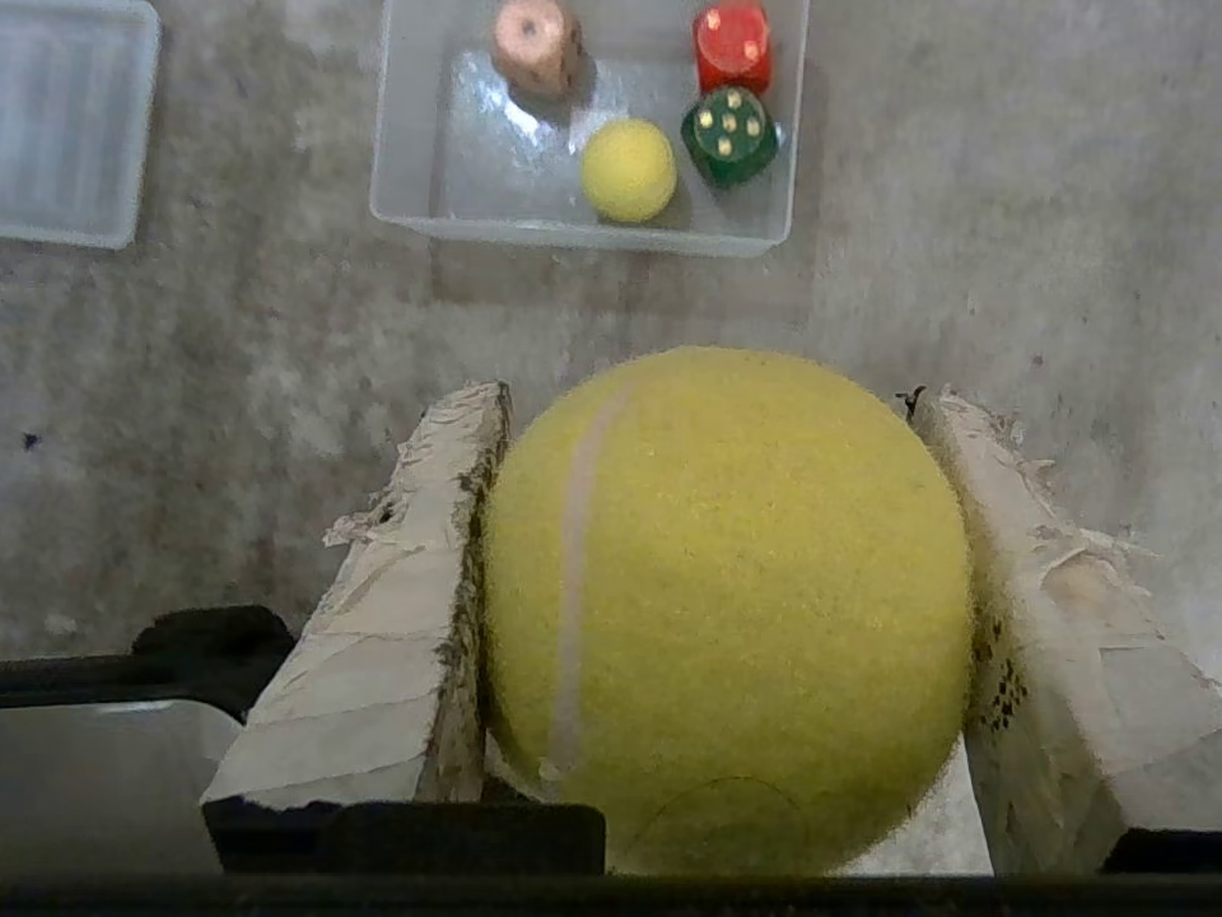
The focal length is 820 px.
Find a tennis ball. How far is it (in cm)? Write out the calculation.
Location: (630, 170)
Edge pixels: (628, 119), (628, 222)
Apparent span = 222 - 119 = 103 px
True span ~ 6.4 cm
Distance from the camera = focal length * true span / apparent span = 820 * 6.4 / 103 = 51.0 cm
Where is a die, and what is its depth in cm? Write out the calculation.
Location: (726, 49)
Edge pixels: (695, 47), (770, 47)
Apparent span = 770 - 695 = 75 px
True span ~ 4.8 cm
Distance from the camera = focal length * true span / apparent span = 820 * 4.8 / 75 = 52.5 cm
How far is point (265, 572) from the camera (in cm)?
60.6
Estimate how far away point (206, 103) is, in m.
0.60
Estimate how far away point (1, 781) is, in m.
0.35
